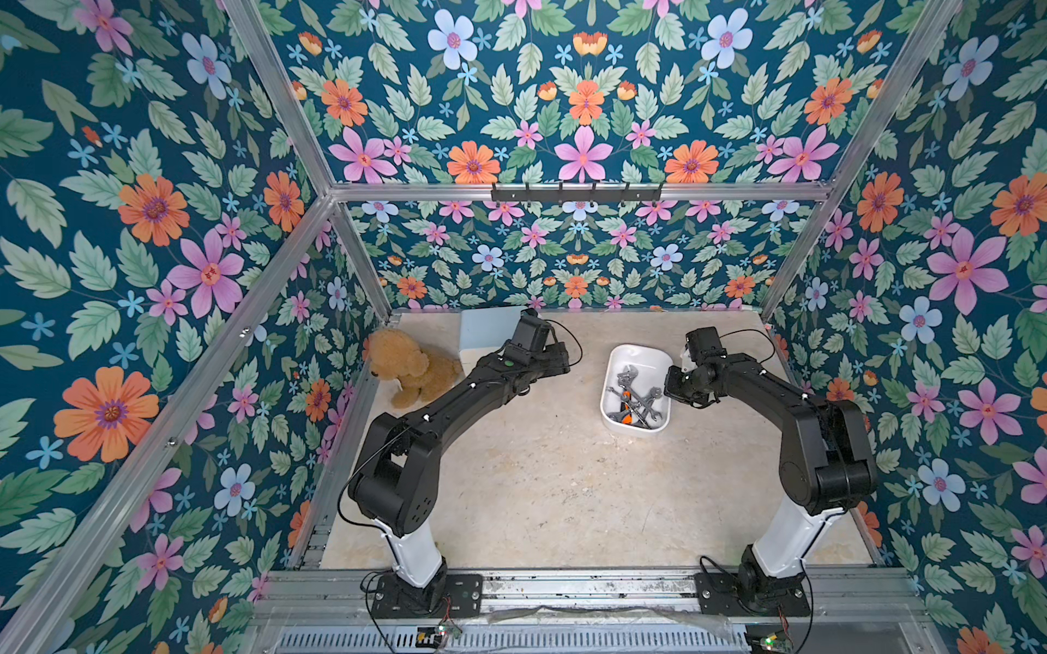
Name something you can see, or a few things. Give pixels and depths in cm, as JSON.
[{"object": "black hook rail", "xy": [527, 195], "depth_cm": 94.8}, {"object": "aluminium front rail", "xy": [824, 611], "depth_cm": 73.3}, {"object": "brown teddy bear", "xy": [390, 353], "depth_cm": 89.7}]
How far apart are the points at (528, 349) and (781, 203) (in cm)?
76.6
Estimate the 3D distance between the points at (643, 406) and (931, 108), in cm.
79.4
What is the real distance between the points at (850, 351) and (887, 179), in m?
0.370
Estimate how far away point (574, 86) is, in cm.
79.1
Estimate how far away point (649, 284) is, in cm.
119.7
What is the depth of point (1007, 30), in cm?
60.4
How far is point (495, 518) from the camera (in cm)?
85.2
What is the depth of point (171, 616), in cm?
58.8
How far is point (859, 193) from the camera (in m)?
0.895
